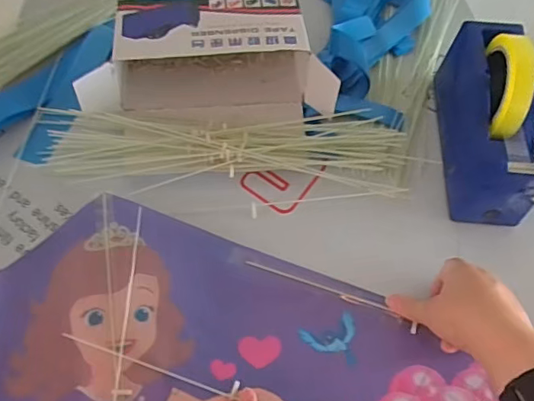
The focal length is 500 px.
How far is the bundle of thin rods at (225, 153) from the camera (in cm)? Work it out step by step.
Edge pixels: (54, 139), (409, 157)
Real size ≈ 39.1 cm
Size in the image = √((409 − 54)² + (157 − 139)²) = 355 px
Distance = focal length × real size / size in the image = 500 × 39.1 / 355 = 55.1 cm
